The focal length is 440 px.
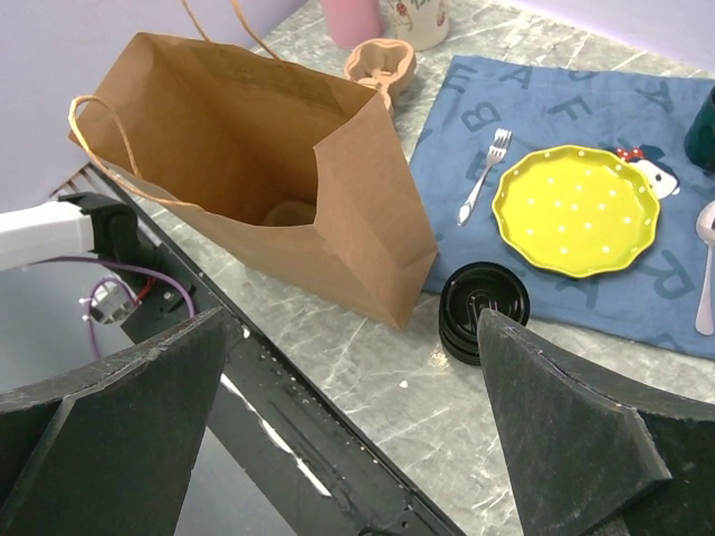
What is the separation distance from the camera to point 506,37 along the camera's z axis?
2.458 feet

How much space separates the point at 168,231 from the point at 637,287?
2.220 feet

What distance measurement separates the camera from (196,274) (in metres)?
0.660

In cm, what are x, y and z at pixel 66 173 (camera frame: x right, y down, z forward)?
(-55.5, -17.1, 80.4)

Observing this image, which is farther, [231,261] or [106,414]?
[231,261]

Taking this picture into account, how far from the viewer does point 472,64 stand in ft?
2.375

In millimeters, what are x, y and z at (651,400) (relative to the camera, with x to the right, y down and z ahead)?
(49, 23, 75)

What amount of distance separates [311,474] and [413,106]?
564 millimetres

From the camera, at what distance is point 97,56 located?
2.406 feet

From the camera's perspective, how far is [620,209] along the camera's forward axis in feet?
1.819

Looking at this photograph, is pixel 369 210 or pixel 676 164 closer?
pixel 369 210

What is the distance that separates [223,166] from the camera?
54.2cm

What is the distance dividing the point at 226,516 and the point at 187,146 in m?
0.419

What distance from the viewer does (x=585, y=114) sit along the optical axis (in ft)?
2.080

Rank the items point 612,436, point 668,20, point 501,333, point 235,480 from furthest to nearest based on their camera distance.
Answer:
point 668,20 > point 235,480 > point 501,333 > point 612,436

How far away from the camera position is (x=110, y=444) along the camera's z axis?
84 mm

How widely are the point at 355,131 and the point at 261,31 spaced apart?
76.5 centimetres

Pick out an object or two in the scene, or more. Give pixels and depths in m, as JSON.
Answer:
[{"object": "outer cup", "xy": [460, 297], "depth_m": 0.464}]
